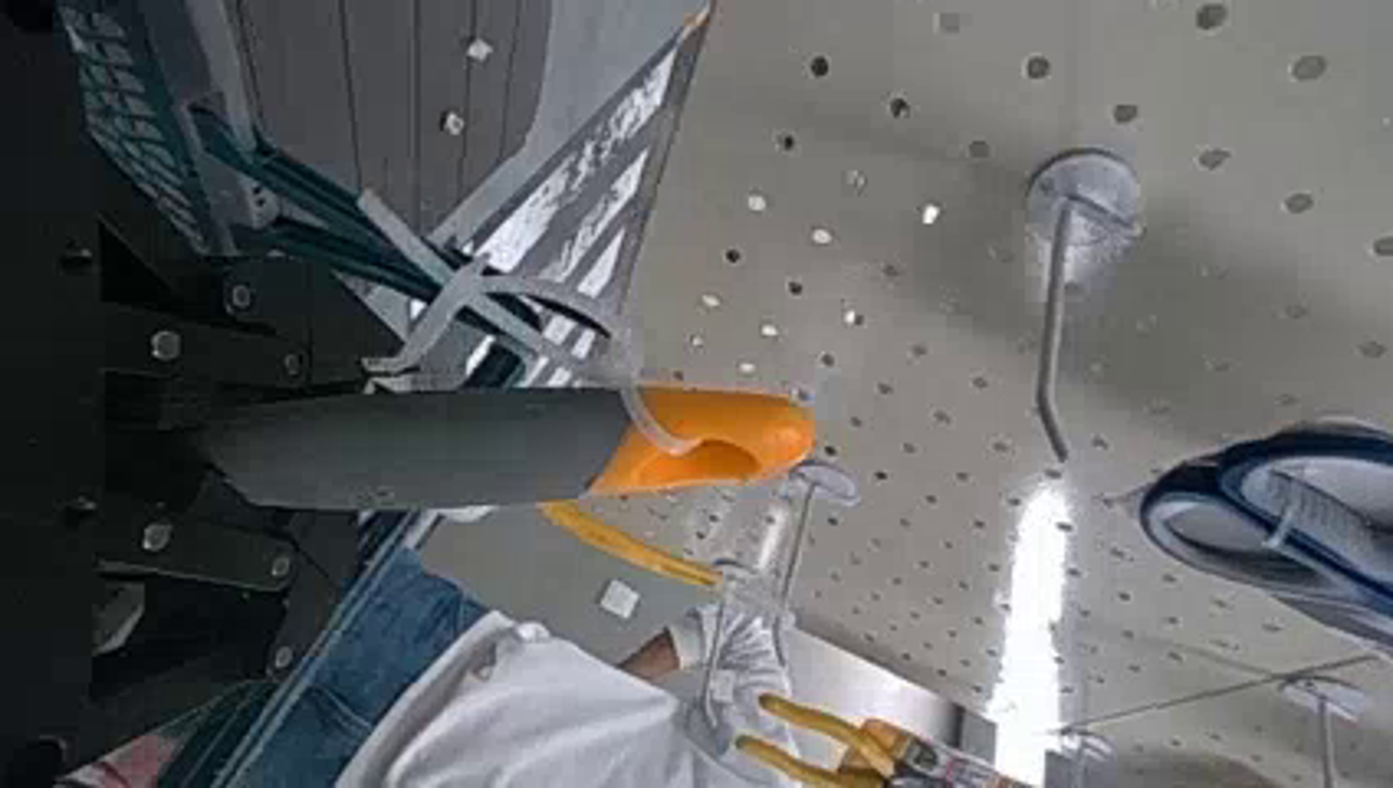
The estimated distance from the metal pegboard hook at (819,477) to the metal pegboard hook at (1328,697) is 28.6 cm.
